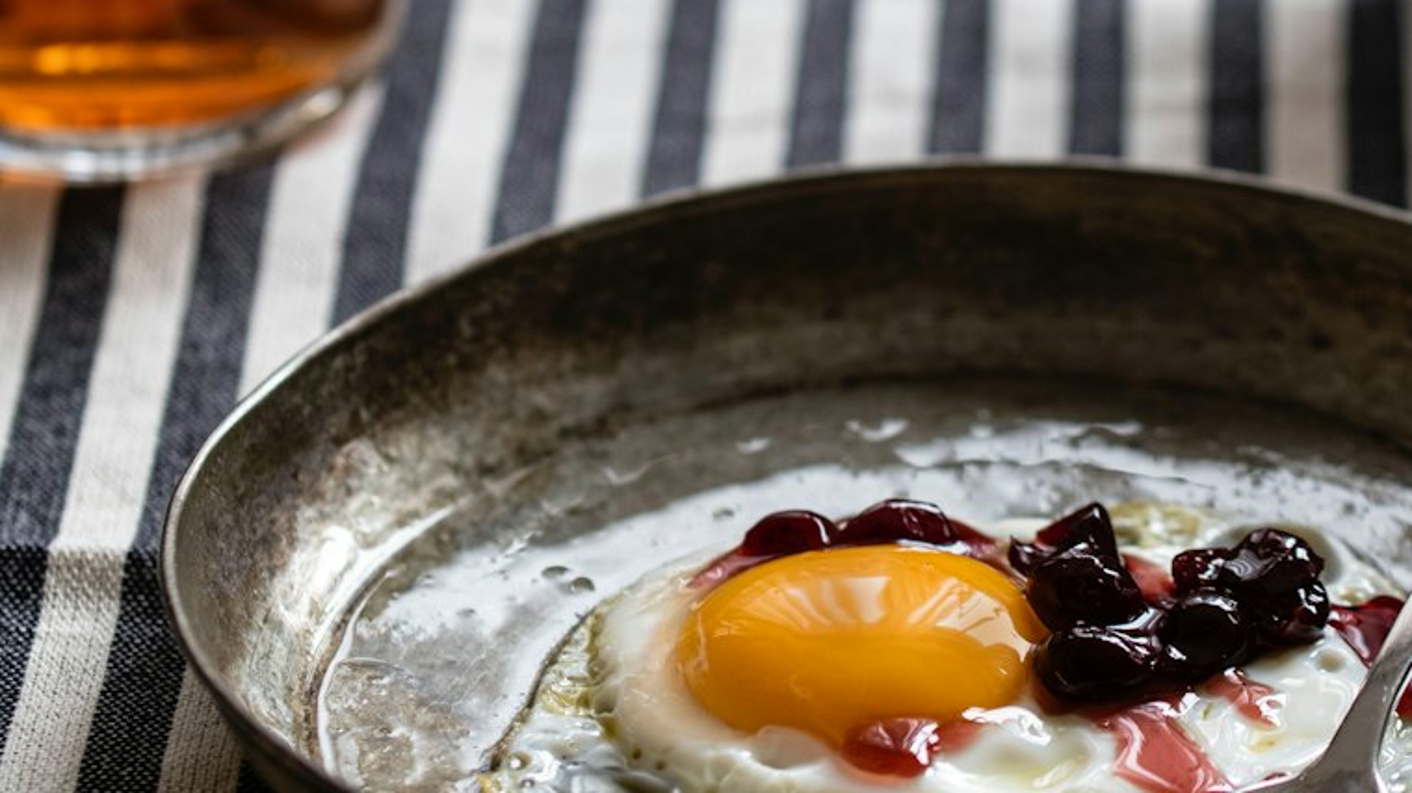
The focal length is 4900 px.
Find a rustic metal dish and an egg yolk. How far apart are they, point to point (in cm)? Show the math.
Rustic metal dish: at (993, 402), depth ≈ 59.0 cm
Egg yolk: at (857, 639), depth ≈ 51.7 cm
Offset in the image plane ≈ 2.6 cm
Depth offset = 59.0 - 51.7 = 7.3 cm
Total distance = √(offset in the image plane² + depth offset²) = √(2.6² + 7.3²) = 7.7 cm
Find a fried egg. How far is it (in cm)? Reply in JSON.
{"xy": [900, 738], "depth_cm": 51.0}
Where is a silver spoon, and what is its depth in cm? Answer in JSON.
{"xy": [1351, 760], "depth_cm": 50.7}
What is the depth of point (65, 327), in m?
0.627
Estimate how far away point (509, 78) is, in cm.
68.7
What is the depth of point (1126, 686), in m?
0.516
